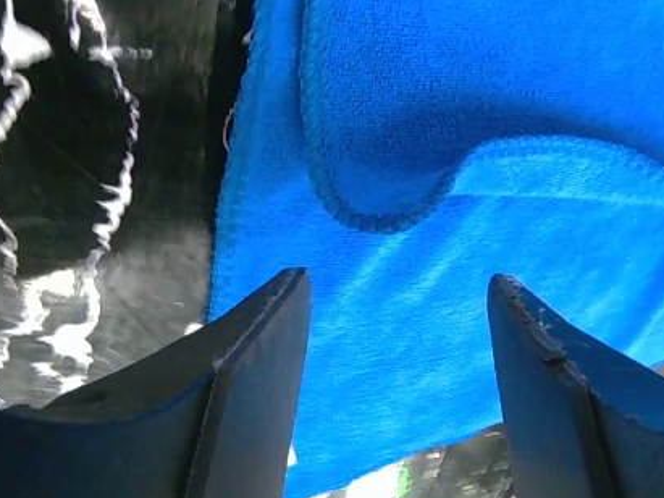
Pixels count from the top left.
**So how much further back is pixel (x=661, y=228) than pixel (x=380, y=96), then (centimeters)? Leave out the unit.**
10

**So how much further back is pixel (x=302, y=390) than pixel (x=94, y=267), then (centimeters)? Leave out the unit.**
5

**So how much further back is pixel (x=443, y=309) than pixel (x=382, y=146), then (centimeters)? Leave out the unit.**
5

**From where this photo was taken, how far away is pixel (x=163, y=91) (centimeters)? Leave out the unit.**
14

